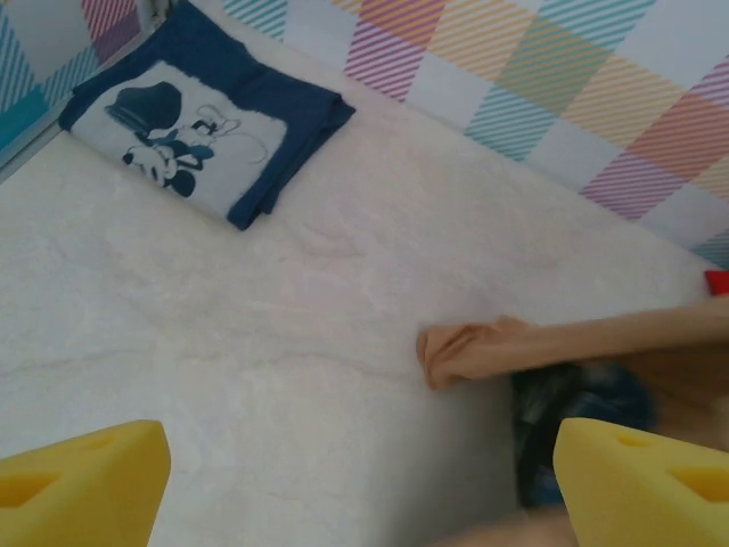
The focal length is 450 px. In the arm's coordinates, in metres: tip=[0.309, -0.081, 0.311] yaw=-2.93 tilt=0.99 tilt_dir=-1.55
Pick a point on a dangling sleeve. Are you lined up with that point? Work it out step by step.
Dangling sleeve: pixel (478, 351)
Going straight down, the gripper lands at: (252, 501)
Offset right in the image ≈ 0.161 m
Offset up in the image ≈ 0.107 m
Image right, in the arm's axes = (cos(yaw), sin(yaw)) = (cos(-2.93), sin(-2.93)) = (-0.978, -0.210)
Image up, in the arm's axes = (-sin(yaw), cos(yaw)) = (0.210, -0.978)
Move = offset right × image right + offset up × image up = 0.161 × (-0.978, -0.210) + 0.107 × (0.210, -0.978) = (-0.135, -0.138) m
New position = tip + move = (0.309, -0.081) + (-0.135, -0.138) = (0.174, -0.219) m
Length of the move = √((-0.135)² + (-0.138)²) = 0.193 m
Lined up (within 0.02 m)? 0.193 ≥ 0.02, so no
